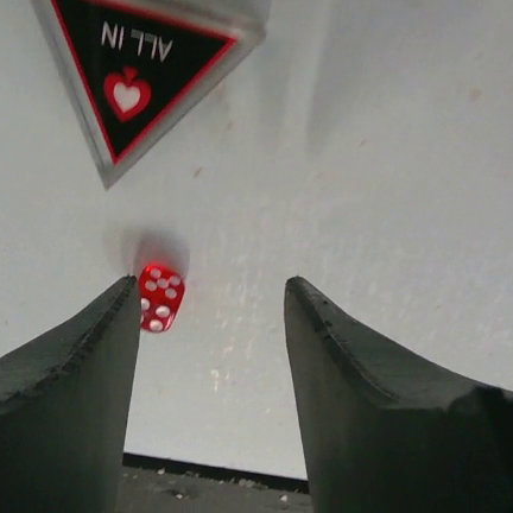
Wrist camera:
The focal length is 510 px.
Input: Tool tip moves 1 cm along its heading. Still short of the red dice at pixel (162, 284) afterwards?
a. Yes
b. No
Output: a. Yes
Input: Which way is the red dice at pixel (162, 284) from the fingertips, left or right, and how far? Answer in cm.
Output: 1.8 cm left
